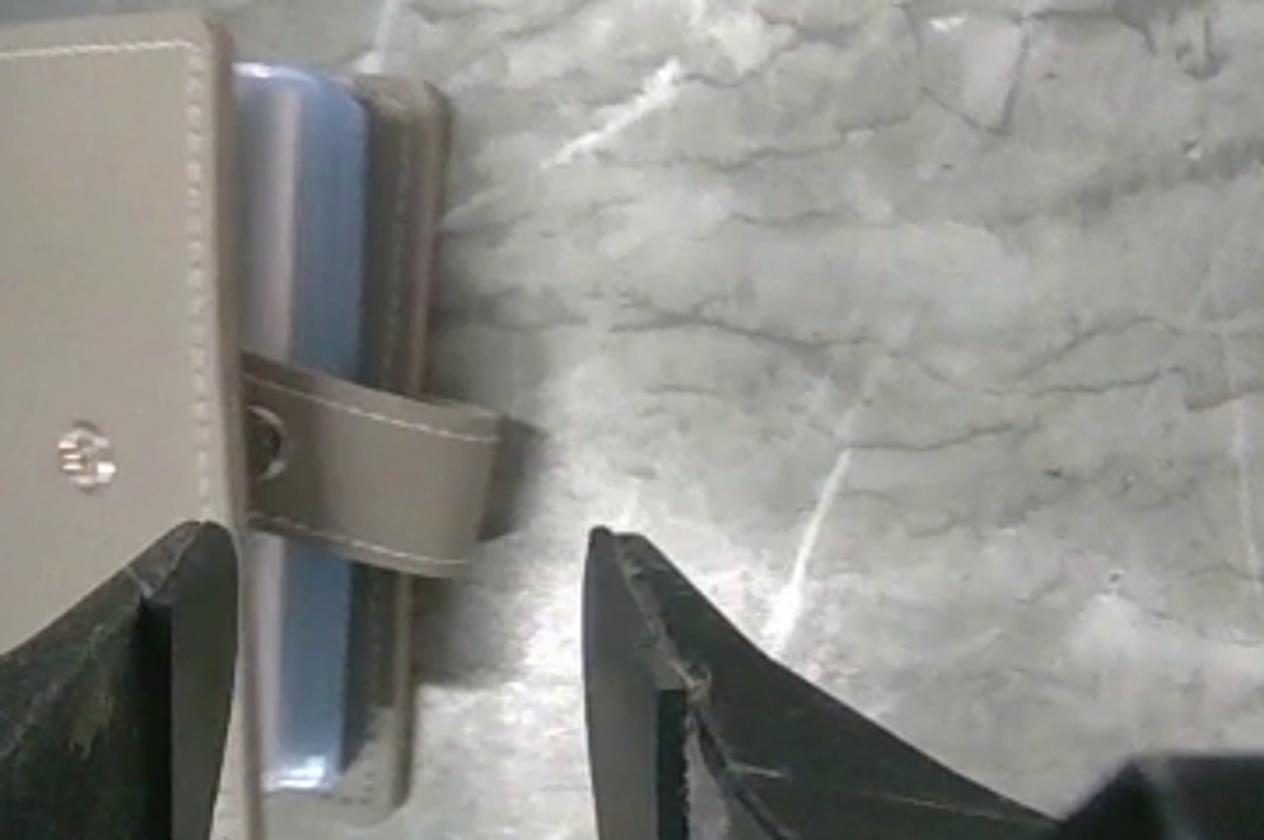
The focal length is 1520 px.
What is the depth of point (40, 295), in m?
0.186
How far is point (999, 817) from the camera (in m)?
0.078
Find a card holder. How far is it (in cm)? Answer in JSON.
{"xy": [113, 432], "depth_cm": 18.1}
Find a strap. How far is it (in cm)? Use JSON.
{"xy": [369, 460], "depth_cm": 17.8}
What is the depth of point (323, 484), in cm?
17.9
